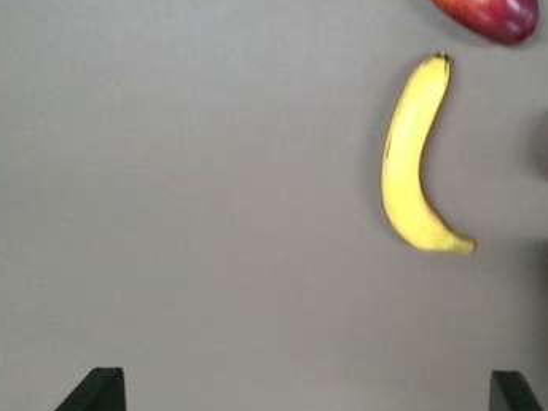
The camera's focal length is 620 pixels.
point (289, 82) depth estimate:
60.6 cm
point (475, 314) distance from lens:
61.1 cm
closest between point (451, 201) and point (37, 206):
point (451, 201)
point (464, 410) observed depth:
63.4 cm
